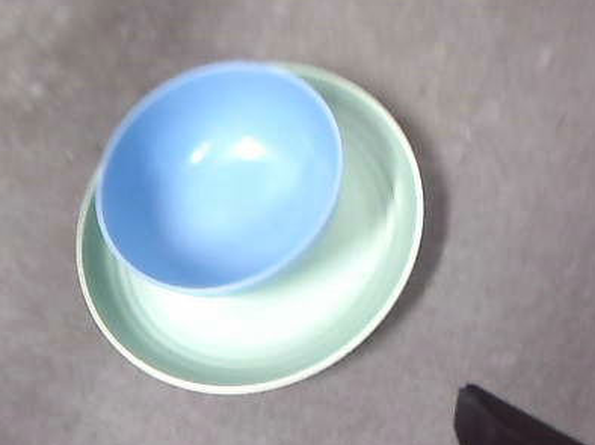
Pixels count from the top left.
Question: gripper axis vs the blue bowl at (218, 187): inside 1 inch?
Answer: No.

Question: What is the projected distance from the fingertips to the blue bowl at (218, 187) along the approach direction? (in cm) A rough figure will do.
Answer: 30 centimetres.

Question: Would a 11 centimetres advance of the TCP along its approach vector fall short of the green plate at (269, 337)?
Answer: Yes.

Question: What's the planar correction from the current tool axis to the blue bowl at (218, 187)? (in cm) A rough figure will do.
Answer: 1 centimetre to the right and 5 centimetres down.

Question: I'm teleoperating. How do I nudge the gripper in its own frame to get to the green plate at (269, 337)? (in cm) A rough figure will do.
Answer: 4 centimetres to the right, 11 centimetres down and 23 centimetres forward.

